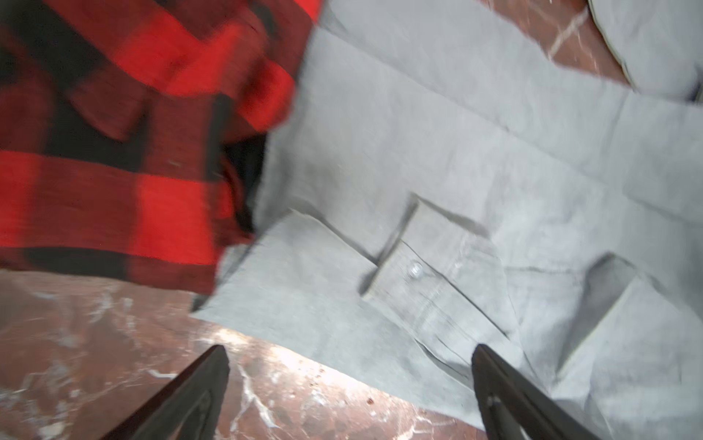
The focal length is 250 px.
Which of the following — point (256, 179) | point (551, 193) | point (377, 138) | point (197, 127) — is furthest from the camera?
point (551, 193)

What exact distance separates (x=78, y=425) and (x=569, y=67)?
507 millimetres

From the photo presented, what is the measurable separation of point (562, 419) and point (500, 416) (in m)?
0.025

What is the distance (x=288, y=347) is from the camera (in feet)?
0.614

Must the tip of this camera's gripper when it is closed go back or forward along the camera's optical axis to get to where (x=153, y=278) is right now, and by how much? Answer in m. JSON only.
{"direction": "forward", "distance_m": 0.026}

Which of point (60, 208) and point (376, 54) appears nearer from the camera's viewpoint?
point (60, 208)

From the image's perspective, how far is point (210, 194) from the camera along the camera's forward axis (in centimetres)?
11.4

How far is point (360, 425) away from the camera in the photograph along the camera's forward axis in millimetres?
212

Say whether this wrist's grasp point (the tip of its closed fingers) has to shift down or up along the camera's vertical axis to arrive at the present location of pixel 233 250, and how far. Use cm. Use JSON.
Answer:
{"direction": "up", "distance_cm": 3.2}

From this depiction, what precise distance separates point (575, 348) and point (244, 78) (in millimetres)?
325

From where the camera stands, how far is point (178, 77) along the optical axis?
4.71 inches

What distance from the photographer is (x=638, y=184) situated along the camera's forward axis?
0.849 ft

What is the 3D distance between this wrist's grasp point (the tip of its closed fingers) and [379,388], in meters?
0.138

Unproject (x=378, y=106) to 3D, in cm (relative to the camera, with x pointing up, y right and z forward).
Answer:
(8.8, 2.4, 20.7)

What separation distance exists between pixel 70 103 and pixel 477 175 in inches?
10.53

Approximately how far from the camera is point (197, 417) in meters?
0.081

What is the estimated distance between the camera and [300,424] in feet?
0.666

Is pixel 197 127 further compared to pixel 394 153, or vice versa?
pixel 394 153

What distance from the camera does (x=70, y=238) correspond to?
109 mm

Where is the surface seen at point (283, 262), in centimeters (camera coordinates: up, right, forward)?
(-2.9, -4.8, 17.7)

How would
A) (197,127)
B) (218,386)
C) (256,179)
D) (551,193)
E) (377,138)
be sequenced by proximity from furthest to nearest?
(551,193) > (377,138) > (256,179) > (197,127) > (218,386)

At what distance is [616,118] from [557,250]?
5.79 inches

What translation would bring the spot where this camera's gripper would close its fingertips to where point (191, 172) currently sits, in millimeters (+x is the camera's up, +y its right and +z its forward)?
(70, -70, 16)

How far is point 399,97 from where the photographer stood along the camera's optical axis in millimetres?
212

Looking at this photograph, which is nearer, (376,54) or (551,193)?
(376,54)

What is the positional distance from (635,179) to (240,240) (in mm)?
385

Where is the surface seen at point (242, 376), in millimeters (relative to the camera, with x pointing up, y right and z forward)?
(-116, -85, 195)
